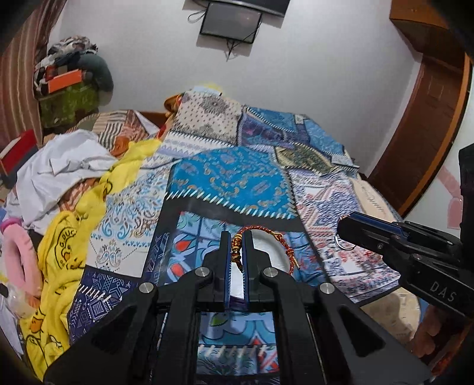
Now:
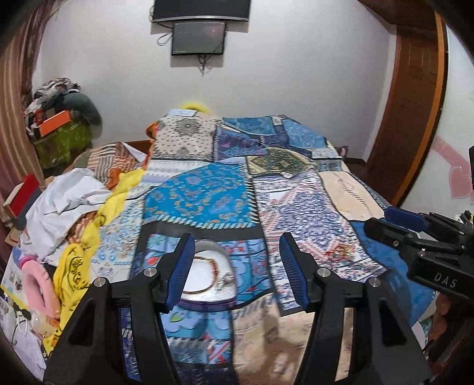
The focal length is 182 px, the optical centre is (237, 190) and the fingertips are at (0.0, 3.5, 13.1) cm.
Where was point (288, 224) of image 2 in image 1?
[331, 221]
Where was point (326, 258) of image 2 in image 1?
[366, 258]
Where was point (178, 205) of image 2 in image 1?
[213, 182]
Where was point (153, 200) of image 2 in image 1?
[183, 171]
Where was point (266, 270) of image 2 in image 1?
[318, 265]
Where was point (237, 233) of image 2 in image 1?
[278, 224]
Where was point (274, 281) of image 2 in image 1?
[329, 277]
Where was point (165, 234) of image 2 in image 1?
[199, 214]
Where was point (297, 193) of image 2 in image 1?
[334, 192]
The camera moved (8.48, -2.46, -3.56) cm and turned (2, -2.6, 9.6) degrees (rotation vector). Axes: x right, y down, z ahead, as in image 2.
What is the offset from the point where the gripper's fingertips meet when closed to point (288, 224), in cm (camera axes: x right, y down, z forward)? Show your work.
Match in image 1: (331, 221)
Lens distortion: too large to triangulate
Estimated depth ≈ 28.4 cm
Right of the camera ≈ 8.2 cm
Down from the camera ≈ 5.5 cm
Offset = (right, down, depth) − fingertips = (8.2, 5.5, 28.4) − (0.0, 3.5, 13.1) = (8.2, 2.0, 15.3) cm
Is that point where the fingertips would close? no
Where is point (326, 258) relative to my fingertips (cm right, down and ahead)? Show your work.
Match in image 1: (366, 258)
Lens distortion: too large to triangulate
Estimated depth ≈ 22.8 cm
Right of the camera ≈ 12.9 cm
Down from the camera ≈ 9.8 cm
Offset = (right, down, depth) − fingertips = (12.9, 9.8, 22.8) − (0.0, 3.5, 13.1) = (12.9, 6.3, 9.7) cm
Is that point where the fingertips would close? no
